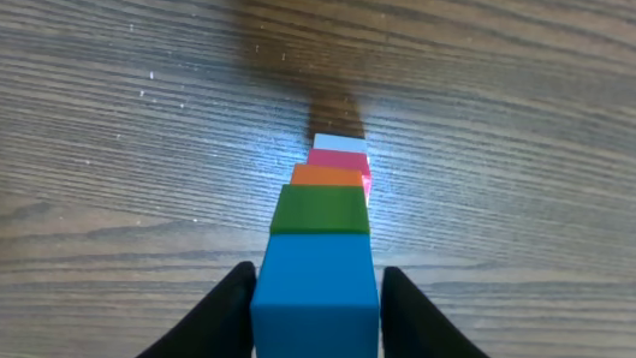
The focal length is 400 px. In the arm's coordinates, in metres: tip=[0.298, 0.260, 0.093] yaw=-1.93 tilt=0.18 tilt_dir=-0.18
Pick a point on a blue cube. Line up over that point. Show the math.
Blue cube: pixel (315, 316)
Where the gripper would land: (317, 284)
Offset right in the image: about 0.000 m
Offset up in the image: about 0.002 m
Image right, in the arm's axes = (cos(yaw), sin(yaw)) = (cos(-1.93), sin(-1.93)) = (-0.352, -0.936)
Image up, in the arm's axes = (-sin(yaw), cos(yaw)) = (0.936, -0.352)
Move = offset right * image right + offset up * image up = 0.000 * (-0.352, -0.936) + 0.002 * (0.936, -0.352) = (0.002, -0.001) m
Goal = tip + move = (0.298, 0.260) + (0.002, -0.001) = (0.300, 0.259) m
Distance to move = sqrt(0.002^2 + (-0.001)^2) = 0.002 m
Lined up before moving (within 0.02 m)? 0.002 < 0.02, so yes
